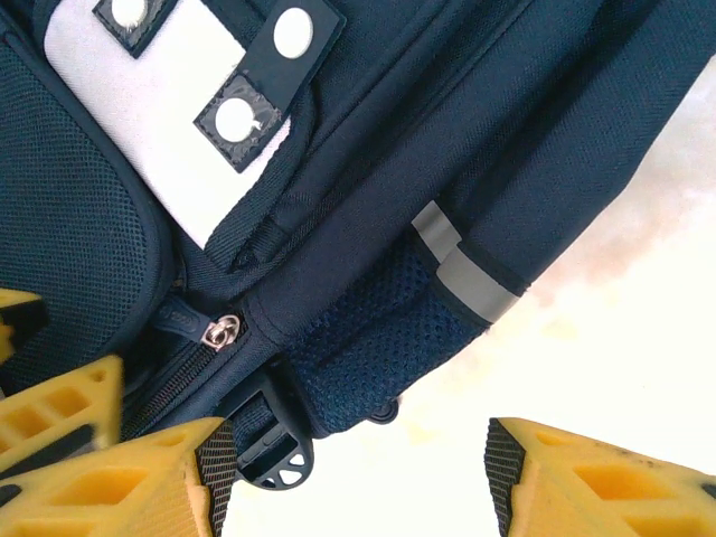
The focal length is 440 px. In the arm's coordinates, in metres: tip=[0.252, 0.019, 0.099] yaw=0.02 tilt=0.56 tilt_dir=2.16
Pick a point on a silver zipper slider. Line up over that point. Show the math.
Silver zipper slider: at (222, 332)
Going straight down, the gripper lands at: (405, 389)
Gap right in the image ≈ -0.062 m
Gap up in the image ≈ 0.016 m
Image right, in the arm's axes = (cos(yaw), sin(yaw)) = (cos(0.02), sin(0.02)) = (1.000, 0.020)
Image up, in the arm's axes = (-sin(yaw), cos(yaw)) = (-0.020, 1.000)
Move = gap right · image right + gap up · image up = -0.062 · (1.000, 0.020) + 0.016 · (-0.020, 1.000) = (-0.062, 0.015) m
Target = tip + move = (0.252, 0.019) + (-0.062, 0.015) = (0.190, 0.034) m
Length of the move = √((-0.062)² + 0.015²) = 0.064 m
Already lined up (within 0.02 m)? 0.064 ≥ 0.02, so no
